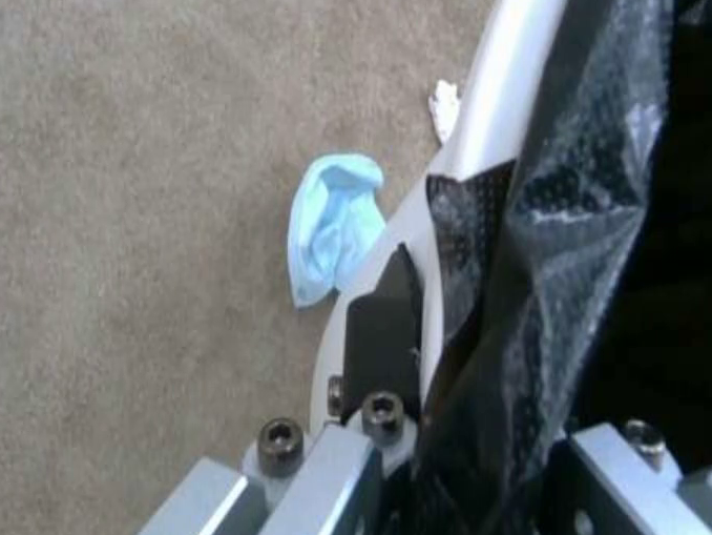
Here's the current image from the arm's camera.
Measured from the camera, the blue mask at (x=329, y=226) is 0.403 m away.
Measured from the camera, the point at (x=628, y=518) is 0.071 m away.
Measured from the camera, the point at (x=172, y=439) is 0.347 m away.
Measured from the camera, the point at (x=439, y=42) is 0.593 m away.
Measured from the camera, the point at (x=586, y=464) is 0.081 m away.
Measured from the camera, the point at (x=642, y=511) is 0.071 m away.
